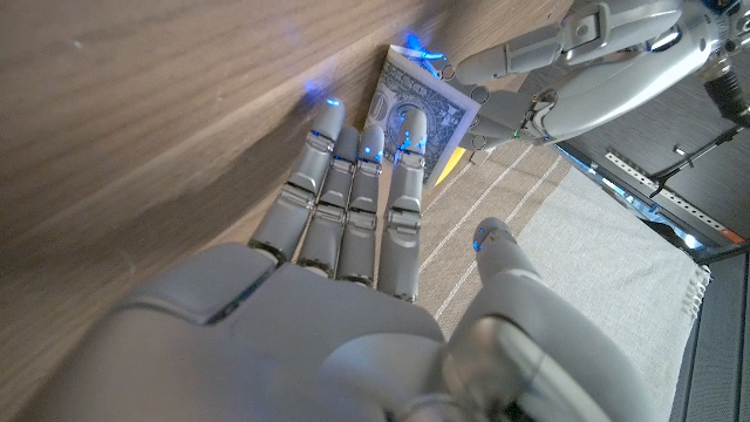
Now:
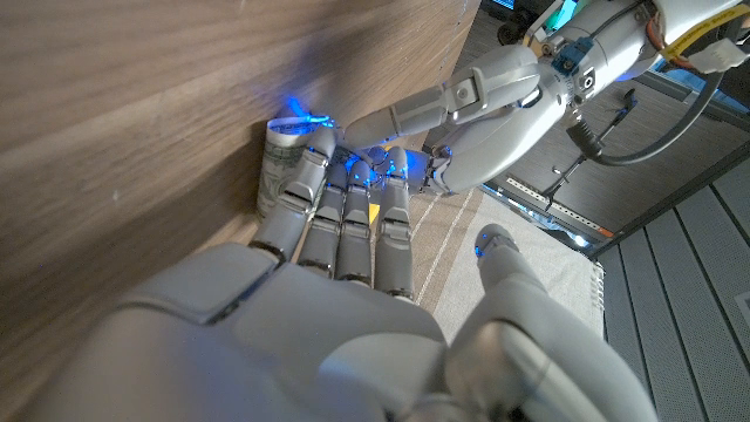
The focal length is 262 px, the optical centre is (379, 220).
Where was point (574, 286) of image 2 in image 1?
[663, 285]
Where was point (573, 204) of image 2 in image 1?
[693, 195]
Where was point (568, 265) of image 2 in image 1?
[662, 261]
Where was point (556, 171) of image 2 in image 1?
[678, 151]
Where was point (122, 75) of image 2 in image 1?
[322, 27]
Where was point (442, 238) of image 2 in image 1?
[512, 206]
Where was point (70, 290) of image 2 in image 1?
[271, 171]
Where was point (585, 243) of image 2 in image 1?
[697, 244]
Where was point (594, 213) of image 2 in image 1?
[721, 210]
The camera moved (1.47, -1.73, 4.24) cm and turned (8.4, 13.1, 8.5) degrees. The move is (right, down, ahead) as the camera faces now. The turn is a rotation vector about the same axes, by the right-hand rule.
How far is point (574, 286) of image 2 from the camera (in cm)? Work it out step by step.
Match in image 1: (663, 285)
Lens distortion: small
Corrected for the turn = (663, 285) rotated by (-8.4, -13.1, -8.5) degrees = (571, 278)
Parallax in y = 278 - 286 = -8 px, too small to triangulate
Depth by eye ~ 96.5 cm
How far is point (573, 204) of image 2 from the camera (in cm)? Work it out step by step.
Match in image 1: (693, 195)
Lens distortion: small
Corrected for the turn = (693, 195) rotated by (-8.4, -13.1, -8.5) degrees = (572, 202)
Parallax in y = 202 - 204 = -2 px, too small to triangulate
Depth by eye ~ 228.0 cm
